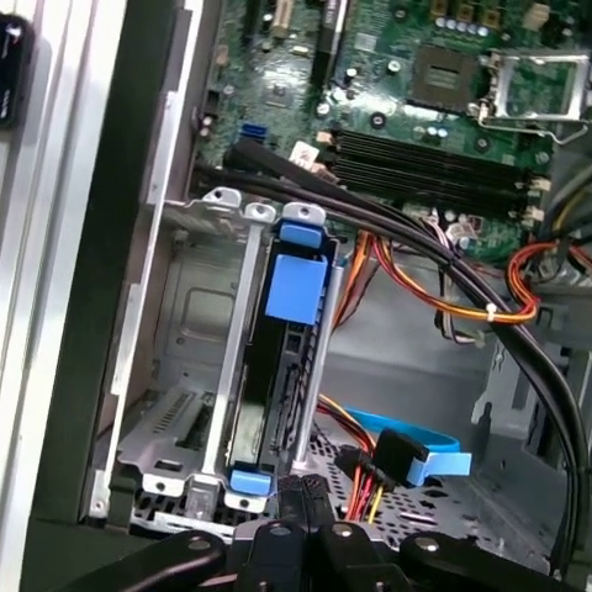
the motherboard at [373, 93] camera depth ... 336 mm
the processor chip at [443, 73] depth value ... 335 mm
the processor chip at [443, 73]_width ... 43 mm
spatial distance the motherboard at [373, 93] to the processor chip at [443, 73] ... 51 mm
